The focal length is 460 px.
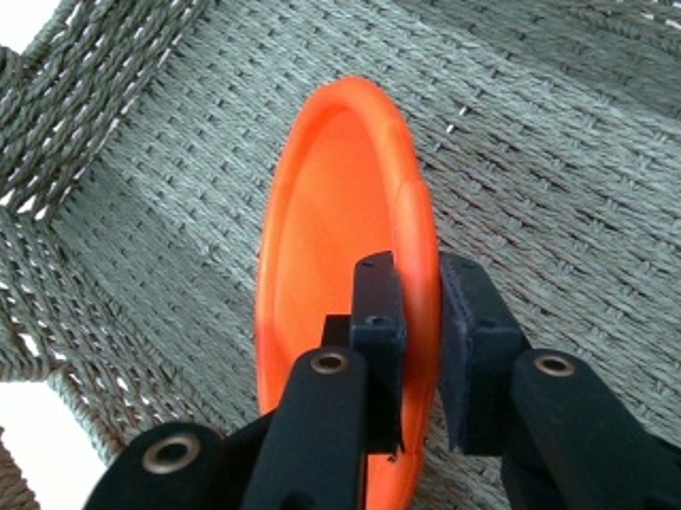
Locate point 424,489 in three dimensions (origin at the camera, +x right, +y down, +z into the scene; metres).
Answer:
(0.034, 0.094, 0.183)

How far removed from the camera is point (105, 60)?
270 millimetres

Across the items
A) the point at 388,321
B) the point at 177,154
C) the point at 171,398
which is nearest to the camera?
the point at 388,321

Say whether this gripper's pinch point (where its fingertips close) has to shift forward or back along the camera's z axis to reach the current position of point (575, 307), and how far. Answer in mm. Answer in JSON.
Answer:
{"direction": "forward", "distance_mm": 64}

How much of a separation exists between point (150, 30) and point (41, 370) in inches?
7.87

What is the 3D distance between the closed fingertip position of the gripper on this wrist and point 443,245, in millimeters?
97

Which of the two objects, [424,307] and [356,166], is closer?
[424,307]

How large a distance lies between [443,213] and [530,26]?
9.5cm

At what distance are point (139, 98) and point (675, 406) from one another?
323mm

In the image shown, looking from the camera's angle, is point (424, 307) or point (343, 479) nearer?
point (343, 479)

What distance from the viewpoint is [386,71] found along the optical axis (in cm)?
23.4

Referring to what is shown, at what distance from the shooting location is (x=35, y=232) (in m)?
0.283

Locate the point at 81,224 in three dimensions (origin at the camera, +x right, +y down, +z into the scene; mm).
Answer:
(-159, -19, 295)

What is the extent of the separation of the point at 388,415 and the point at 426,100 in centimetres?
18.1

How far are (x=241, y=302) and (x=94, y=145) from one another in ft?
0.492

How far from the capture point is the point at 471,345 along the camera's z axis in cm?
7.2

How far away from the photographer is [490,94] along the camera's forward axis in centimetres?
20.8

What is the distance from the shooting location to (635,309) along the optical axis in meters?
0.167

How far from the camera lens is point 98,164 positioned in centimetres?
30.1

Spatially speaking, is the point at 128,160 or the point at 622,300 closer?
the point at 622,300

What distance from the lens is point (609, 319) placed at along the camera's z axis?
170 mm

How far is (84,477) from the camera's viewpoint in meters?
0.261

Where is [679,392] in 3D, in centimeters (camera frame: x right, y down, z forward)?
(12.0, 4.9, 15.6)

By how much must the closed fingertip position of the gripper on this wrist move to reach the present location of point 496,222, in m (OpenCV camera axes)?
(0.052, -0.021, 0.083)

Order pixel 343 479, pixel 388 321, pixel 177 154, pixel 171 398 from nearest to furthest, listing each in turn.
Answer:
pixel 343 479, pixel 388 321, pixel 171 398, pixel 177 154

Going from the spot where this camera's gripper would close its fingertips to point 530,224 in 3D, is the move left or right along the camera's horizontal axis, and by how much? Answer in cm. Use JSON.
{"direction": "right", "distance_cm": 6.4}
